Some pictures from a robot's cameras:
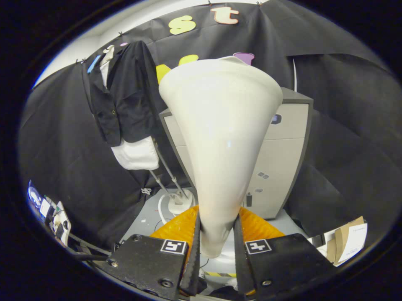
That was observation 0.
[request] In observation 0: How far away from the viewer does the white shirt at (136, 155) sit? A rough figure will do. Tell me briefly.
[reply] 58 centimeters or so.
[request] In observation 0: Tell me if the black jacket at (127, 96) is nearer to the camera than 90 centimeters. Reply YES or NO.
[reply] YES
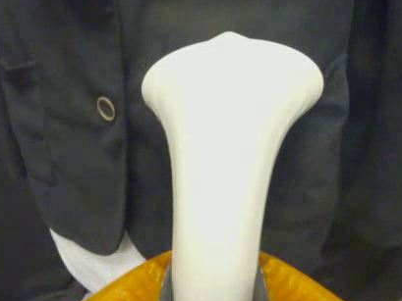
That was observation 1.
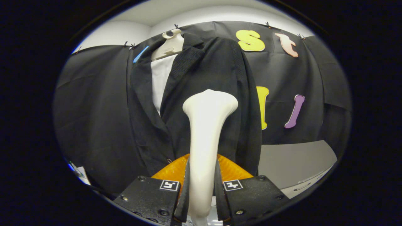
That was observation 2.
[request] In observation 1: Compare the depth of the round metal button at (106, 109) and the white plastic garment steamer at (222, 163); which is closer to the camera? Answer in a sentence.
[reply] The white plastic garment steamer is closest.
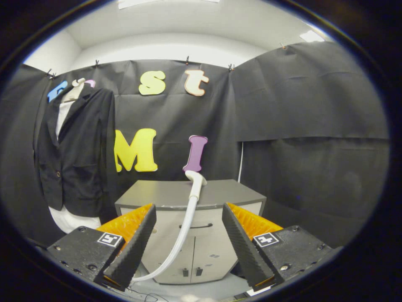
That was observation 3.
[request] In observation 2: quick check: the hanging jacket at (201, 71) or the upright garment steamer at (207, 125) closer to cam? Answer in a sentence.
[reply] That's the upright garment steamer.
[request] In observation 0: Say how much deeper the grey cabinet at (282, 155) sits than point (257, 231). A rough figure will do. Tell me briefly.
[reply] Around 33 centimeters deeper.
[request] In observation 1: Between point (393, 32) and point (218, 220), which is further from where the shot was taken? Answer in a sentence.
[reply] That's point (393, 32).
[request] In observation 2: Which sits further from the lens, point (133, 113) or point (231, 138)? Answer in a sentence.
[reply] Point (133, 113) sits farther back.
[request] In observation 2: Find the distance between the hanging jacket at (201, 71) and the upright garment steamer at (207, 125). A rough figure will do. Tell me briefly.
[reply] 15 centimeters
